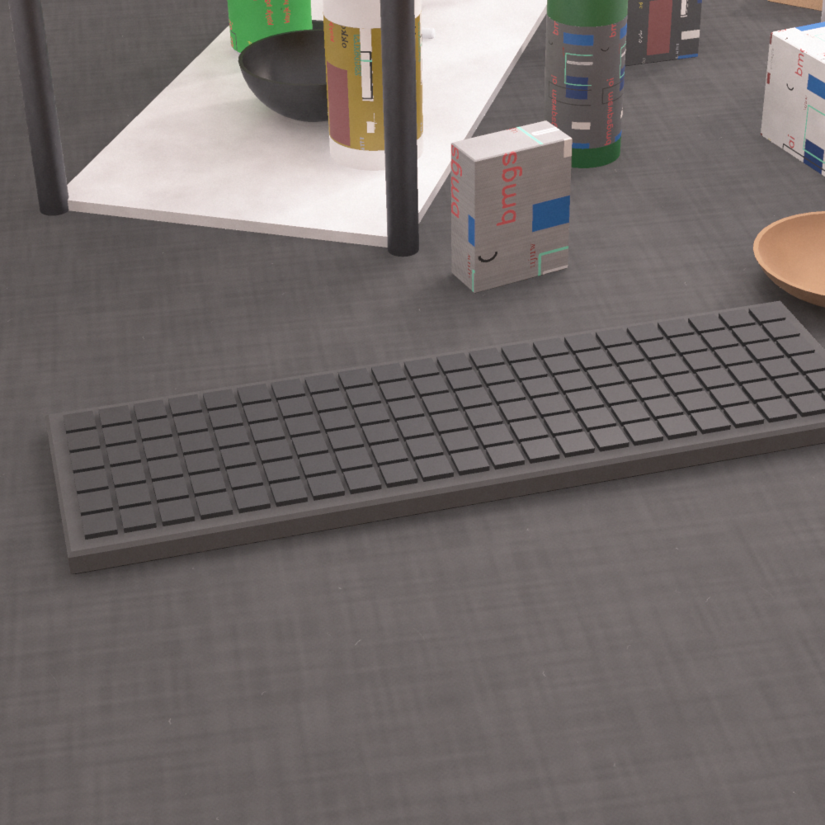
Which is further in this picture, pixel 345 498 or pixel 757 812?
pixel 345 498

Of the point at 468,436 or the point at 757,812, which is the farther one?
the point at 468,436

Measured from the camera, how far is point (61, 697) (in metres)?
0.772

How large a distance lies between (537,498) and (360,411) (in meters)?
0.110

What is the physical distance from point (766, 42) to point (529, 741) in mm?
835

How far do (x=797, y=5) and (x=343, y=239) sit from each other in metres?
0.560

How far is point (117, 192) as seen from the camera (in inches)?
46.55

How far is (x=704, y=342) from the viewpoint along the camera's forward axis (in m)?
0.990

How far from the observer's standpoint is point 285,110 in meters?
1.253

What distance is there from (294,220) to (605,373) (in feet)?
0.920

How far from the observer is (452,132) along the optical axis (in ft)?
4.118

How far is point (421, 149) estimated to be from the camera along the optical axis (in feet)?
4.010

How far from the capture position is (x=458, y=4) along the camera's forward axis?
4.841 feet

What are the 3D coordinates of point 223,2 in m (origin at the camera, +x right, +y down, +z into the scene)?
(-0.165, -0.357, 1.513)

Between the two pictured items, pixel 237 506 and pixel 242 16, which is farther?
pixel 242 16

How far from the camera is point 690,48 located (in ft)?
4.531

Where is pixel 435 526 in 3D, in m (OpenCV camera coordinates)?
(0.011, 0.057, 0.872)

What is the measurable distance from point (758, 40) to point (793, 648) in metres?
0.755

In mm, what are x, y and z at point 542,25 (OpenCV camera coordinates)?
(109, -324, 1452)

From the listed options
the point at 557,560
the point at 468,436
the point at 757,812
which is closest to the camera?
the point at 757,812

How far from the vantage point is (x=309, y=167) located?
1210 millimetres

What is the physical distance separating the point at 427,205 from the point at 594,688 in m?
0.482

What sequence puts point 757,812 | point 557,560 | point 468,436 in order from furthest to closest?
point 468,436 > point 557,560 > point 757,812
